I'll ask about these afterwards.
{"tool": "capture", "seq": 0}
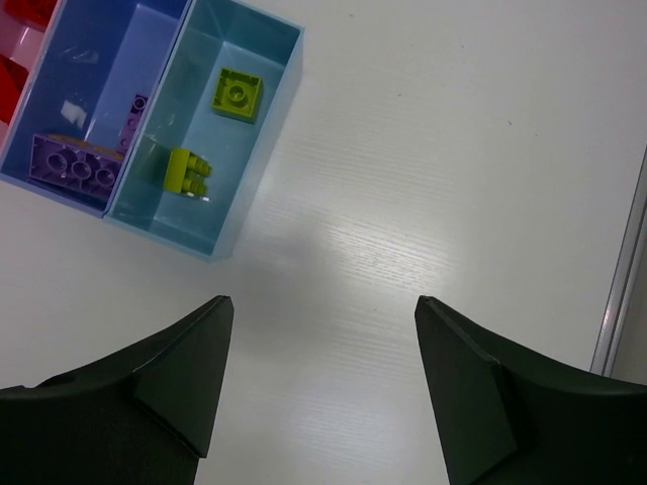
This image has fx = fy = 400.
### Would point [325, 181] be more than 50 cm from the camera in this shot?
no

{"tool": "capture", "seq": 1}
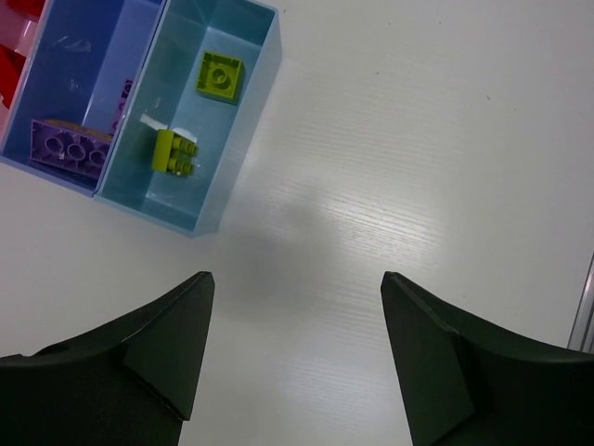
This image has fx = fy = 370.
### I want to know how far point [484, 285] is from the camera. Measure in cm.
32.4 cm

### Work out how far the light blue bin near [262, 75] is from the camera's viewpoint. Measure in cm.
27.3 cm

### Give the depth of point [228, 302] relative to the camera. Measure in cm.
32.5 cm

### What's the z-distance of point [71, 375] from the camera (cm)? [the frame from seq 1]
5.7 cm

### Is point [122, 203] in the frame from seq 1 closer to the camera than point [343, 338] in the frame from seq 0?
yes

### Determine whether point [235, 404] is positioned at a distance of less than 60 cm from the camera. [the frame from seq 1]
yes

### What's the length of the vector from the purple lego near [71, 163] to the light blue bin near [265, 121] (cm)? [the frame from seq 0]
14.3 cm

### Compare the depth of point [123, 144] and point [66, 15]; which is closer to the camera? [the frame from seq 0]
point [66, 15]

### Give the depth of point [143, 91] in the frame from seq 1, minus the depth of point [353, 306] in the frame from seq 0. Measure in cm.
-8.2 cm

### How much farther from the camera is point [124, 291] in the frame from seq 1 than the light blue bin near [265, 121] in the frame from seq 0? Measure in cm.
6.4 cm

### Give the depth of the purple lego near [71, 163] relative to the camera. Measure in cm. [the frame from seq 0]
27.8 cm

